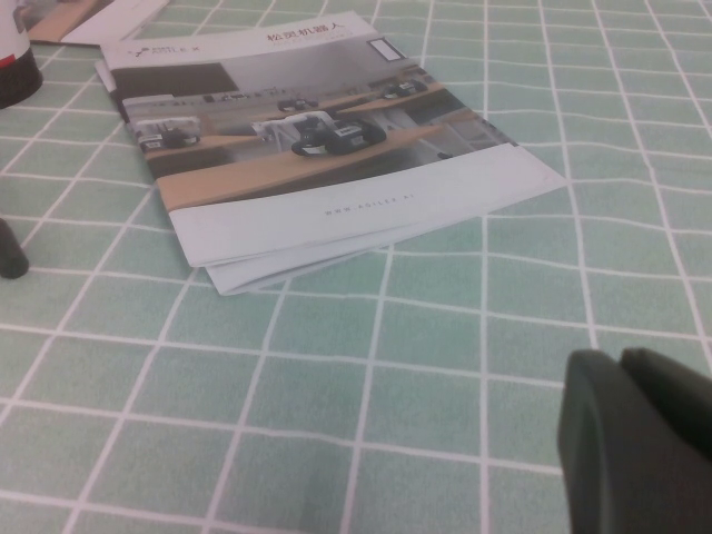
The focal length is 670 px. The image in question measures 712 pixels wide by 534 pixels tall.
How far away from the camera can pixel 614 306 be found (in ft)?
1.039

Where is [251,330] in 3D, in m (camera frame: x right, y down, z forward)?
(-0.043, 0.026, 0.305)

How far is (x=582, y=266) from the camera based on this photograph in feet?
1.108

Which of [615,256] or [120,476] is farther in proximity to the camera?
[615,256]

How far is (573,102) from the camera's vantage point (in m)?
0.471

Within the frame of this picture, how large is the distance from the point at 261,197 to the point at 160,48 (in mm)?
230

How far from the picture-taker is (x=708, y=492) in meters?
0.067

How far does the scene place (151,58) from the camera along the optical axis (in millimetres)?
515

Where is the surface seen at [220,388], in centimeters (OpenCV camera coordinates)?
(-5.3, 4.8, 28.0)

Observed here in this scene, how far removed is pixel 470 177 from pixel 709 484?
0.338m

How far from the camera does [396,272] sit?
33.5 cm

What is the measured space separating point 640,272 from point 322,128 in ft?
0.697

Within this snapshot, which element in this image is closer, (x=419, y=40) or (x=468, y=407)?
(x=468, y=407)

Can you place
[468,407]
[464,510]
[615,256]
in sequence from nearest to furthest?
[464,510], [468,407], [615,256]

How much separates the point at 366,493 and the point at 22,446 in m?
0.134

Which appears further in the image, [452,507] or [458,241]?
[458,241]

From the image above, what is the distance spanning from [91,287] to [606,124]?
1.102 ft

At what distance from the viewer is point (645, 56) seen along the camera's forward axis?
20.90 inches

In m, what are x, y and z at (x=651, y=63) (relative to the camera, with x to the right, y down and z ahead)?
(0.233, -0.162, 0.520)

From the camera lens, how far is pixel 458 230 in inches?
14.17

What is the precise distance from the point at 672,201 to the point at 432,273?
0.153m

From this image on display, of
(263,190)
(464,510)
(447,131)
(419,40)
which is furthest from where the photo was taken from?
(419,40)

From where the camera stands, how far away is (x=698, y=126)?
44.7 cm
